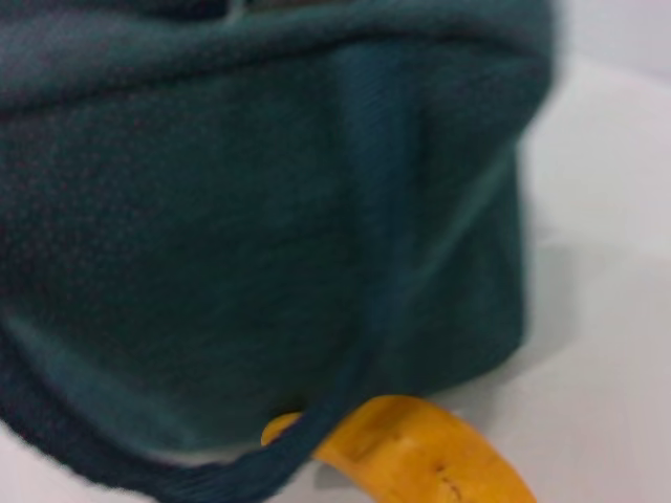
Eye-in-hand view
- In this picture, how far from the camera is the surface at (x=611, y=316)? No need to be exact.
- 30 cm
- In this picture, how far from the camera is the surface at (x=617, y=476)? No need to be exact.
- 24 cm
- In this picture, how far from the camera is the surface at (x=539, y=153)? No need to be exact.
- 41 cm
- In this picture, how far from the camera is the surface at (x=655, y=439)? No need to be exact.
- 25 cm
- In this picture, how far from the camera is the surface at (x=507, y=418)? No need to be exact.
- 27 cm
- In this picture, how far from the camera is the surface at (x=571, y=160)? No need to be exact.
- 40 cm
